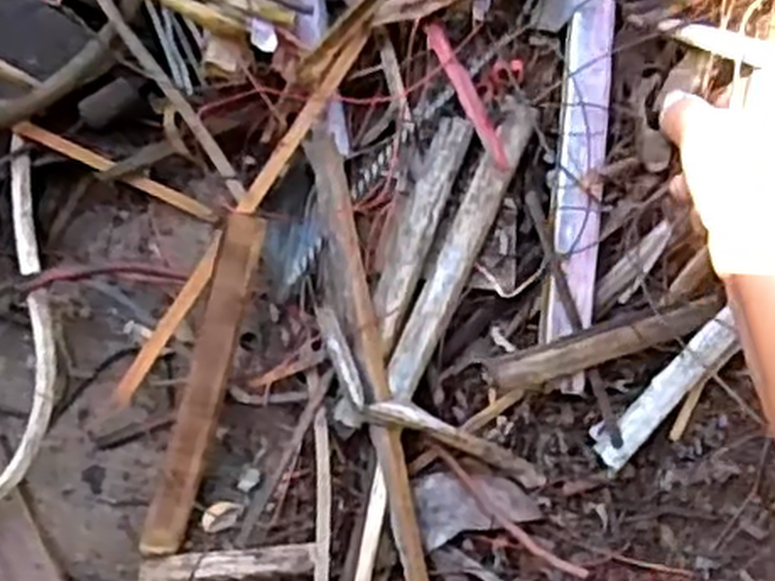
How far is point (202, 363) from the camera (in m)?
0.45
